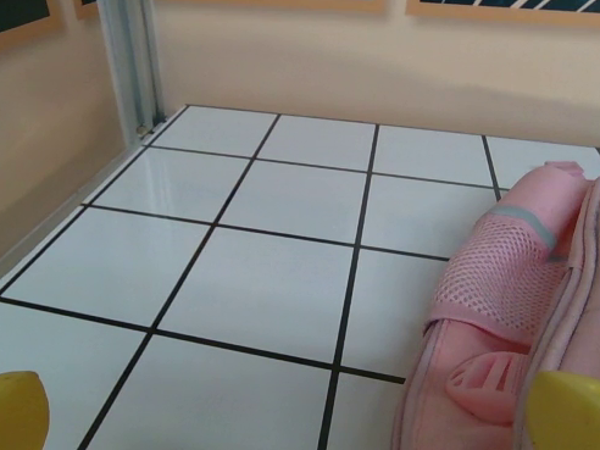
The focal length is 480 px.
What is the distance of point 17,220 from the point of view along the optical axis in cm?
37.9

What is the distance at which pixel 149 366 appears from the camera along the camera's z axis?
237 mm

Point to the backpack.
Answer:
[548,316]

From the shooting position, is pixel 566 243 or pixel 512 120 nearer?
pixel 566 243

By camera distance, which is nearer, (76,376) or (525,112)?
(76,376)

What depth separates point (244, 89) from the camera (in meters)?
0.50

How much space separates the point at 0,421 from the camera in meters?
0.08

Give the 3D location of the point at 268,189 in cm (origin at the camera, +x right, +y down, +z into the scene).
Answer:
(-2.5, -2.8, 37.6)

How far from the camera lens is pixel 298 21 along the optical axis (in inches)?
17.81

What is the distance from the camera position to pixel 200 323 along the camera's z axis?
10.28 inches

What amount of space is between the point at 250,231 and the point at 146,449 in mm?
161

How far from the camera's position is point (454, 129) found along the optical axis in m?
0.48

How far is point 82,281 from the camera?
28.4 centimetres

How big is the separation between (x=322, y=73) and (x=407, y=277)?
25.5 cm

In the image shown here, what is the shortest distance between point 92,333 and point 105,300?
24 millimetres

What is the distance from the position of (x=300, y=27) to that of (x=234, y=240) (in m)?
0.24

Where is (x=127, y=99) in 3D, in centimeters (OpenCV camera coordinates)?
(-18.0, -13.1, 49.4)

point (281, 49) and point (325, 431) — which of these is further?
point (281, 49)
